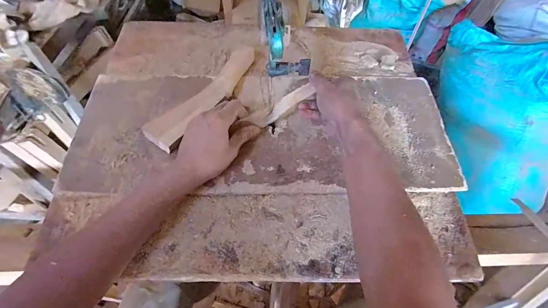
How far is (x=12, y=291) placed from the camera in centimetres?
28.4

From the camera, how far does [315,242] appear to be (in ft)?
1.349

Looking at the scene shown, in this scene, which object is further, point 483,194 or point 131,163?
point 483,194

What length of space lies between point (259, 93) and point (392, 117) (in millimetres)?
241

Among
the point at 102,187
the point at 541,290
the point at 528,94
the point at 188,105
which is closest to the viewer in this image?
the point at 102,187

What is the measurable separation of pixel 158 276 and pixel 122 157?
0.191m

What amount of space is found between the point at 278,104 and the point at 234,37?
0.762 feet

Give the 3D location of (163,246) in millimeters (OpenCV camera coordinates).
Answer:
(-149, 124, 394)

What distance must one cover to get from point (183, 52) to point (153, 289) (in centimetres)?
47.5

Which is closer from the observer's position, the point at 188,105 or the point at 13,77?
the point at 188,105

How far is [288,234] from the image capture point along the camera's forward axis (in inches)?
16.29

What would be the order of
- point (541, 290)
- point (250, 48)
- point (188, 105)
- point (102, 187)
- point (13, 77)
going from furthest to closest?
1. point (541, 290)
2. point (13, 77)
3. point (250, 48)
4. point (188, 105)
5. point (102, 187)

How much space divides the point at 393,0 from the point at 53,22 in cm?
133.1

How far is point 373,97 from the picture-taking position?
0.537 meters

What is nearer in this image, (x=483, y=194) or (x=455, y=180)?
(x=455, y=180)

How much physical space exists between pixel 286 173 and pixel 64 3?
2.750 feet

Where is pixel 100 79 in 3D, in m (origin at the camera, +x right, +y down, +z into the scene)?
(-0.312, -0.134, 0.524)

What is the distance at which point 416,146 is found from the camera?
489 millimetres

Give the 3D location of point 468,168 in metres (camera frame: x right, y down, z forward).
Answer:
(0.724, 0.055, 1.086)

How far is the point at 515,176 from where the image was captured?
3.335 ft

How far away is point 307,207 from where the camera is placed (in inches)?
17.10

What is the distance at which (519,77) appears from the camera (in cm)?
97.1

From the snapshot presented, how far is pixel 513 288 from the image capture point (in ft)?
2.817
